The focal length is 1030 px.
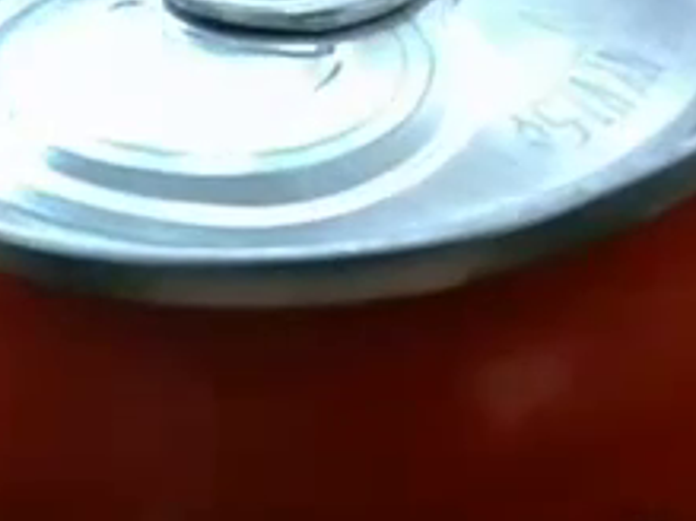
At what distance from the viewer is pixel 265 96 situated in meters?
0.063

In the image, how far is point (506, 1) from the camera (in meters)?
0.069

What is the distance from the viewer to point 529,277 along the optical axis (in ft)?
0.179

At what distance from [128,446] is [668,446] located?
3.0 centimetres

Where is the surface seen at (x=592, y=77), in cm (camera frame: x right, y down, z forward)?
(1.4, -1.1, 6.3)

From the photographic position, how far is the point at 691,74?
6.3 centimetres

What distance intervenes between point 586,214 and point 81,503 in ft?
0.100

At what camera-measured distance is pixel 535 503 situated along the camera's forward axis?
56mm

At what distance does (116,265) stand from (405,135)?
0.019 m

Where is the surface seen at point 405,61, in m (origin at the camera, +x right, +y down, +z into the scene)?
(0.003, -0.012, 0.064)

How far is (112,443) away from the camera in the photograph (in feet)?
0.176

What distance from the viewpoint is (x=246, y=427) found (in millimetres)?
53

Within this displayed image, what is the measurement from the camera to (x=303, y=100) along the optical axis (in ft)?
0.204

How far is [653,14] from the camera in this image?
2.65 inches

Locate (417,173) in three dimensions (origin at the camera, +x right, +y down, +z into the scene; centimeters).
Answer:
(0.4, -0.5, 5.8)

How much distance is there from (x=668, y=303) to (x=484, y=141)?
13 millimetres

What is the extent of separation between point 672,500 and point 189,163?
3.4cm
